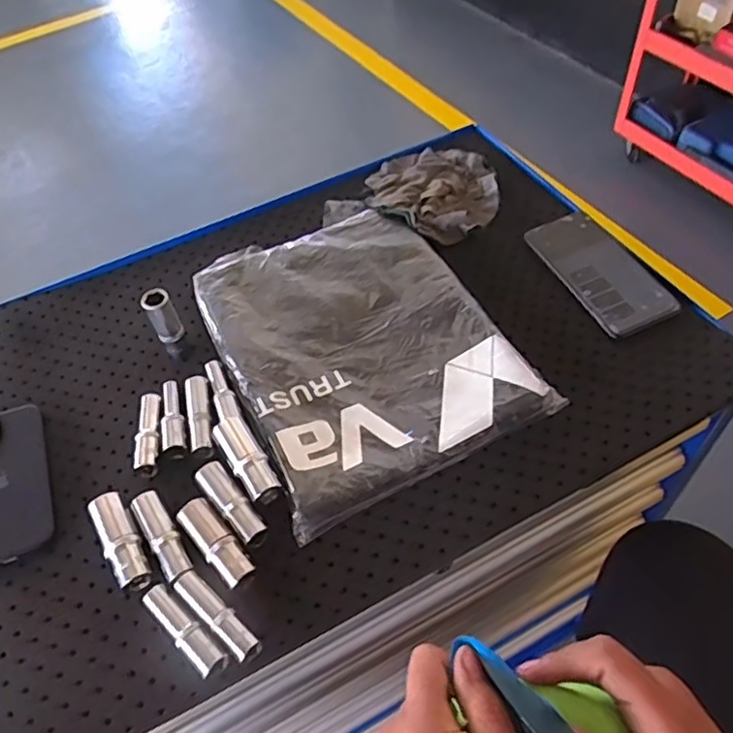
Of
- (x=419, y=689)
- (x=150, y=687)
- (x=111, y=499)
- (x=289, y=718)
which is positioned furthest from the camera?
(x=289, y=718)

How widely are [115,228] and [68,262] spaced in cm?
20.2

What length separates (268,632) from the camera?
1.494 ft

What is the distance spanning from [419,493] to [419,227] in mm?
304

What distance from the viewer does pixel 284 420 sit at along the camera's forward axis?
54.7cm

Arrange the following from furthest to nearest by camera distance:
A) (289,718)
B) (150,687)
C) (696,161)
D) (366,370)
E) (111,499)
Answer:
(696,161)
(289,718)
(366,370)
(111,499)
(150,687)

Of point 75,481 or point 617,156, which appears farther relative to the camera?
point 617,156

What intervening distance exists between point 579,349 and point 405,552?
25.2cm

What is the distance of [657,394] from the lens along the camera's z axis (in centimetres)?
55.2

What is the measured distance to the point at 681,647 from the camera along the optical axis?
0.587 m

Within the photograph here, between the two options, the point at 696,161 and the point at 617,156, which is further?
the point at 617,156

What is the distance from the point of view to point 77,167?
2.447m

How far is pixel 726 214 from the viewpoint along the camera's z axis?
6.642 feet

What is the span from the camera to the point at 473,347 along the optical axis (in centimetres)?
57.7

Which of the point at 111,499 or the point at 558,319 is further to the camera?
the point at 558,319

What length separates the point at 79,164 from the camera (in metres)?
2.443

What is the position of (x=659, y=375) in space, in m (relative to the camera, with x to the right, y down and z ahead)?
(0.261, 0.008, 0.564)

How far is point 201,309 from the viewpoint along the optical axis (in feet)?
2.122

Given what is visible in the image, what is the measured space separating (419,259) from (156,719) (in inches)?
17.93

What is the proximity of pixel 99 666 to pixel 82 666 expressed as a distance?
0.012 meters

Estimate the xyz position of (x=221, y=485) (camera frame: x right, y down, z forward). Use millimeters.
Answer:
(-118, 96, 513)

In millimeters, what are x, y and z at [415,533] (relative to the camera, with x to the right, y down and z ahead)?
(38, 131, 495)

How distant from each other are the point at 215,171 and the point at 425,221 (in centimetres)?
197.8
